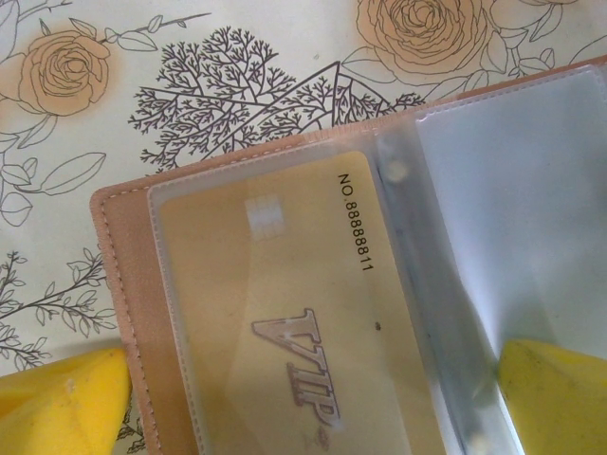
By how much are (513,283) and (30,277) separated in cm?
13.1

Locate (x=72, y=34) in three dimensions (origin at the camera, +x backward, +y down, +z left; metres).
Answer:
(-0.108, -0.057, 0.069)

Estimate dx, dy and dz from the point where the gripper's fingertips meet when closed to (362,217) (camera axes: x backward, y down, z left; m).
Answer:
(-0.001, -0.037, -0.012)

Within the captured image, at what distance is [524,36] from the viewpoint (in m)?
0.104

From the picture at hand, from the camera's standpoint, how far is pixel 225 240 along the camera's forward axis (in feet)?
0.306

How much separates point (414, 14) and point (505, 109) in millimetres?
38

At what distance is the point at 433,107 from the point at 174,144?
0.073m

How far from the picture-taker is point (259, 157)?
0.327 ft

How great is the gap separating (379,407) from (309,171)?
6.1 centimetres

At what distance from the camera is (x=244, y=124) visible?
10.4cm

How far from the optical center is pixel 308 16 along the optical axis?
107 mm

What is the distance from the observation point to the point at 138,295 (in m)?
0.095

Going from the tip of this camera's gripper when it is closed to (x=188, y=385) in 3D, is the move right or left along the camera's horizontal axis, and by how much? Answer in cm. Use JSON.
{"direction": "left", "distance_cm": 3.2}

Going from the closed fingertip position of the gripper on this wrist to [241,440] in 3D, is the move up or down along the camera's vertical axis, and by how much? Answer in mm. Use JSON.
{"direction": "down", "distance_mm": 18}

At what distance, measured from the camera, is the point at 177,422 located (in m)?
0.093

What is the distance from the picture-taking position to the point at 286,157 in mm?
98

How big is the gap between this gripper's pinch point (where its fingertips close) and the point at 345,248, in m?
0.030

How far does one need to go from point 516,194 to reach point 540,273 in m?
0.021

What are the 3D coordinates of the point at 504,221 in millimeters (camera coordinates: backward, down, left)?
(-96, -2, -52)

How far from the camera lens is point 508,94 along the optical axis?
0.330 feet

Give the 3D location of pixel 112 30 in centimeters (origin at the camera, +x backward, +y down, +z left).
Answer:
(-10.8, -5.8, 5.7)

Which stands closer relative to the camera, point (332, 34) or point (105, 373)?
point (105, 373)

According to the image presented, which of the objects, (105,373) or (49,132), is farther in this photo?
(49,132)

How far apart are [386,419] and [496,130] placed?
0.262ft
